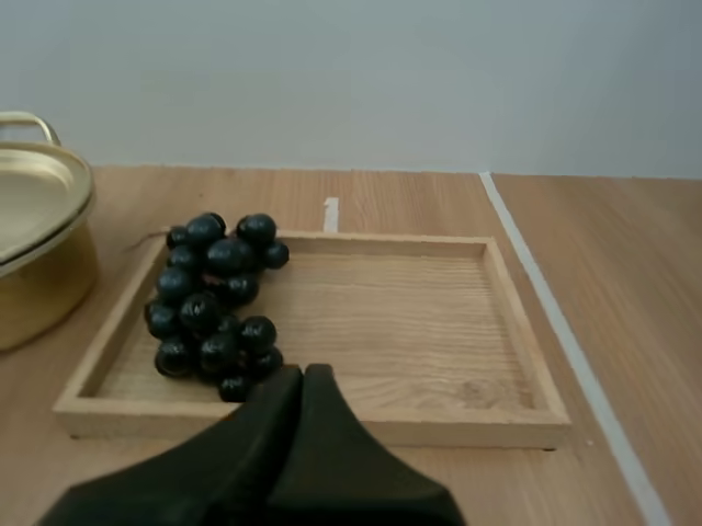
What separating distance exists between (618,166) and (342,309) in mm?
369

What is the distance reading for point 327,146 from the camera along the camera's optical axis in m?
0.45

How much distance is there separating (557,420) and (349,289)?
0.15m

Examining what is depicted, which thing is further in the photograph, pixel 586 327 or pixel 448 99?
pixel 448 99

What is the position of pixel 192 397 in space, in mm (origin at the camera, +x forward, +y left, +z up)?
(235, 90, -72)

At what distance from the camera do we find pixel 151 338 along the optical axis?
0.873 feet

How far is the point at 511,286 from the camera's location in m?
0.29

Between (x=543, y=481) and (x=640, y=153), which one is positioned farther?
(x=640, y=153)

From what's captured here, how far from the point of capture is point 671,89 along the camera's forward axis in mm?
410

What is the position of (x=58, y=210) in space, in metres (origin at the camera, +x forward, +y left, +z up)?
(0.258, 0.181, 0.035)

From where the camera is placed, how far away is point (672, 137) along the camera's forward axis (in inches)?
17.35

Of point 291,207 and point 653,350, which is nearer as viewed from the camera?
point 653,350

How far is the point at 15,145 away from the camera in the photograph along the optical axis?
313mm

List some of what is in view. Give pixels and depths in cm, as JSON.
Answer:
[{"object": "grapes", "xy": [215, 301], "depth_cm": 22.8}, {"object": "tray", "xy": [439, 319], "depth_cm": 28.7}]

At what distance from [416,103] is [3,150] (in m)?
0.34

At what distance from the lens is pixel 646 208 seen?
1.375ft

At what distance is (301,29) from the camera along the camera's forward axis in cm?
37.5

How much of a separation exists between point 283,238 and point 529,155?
11.41 inches
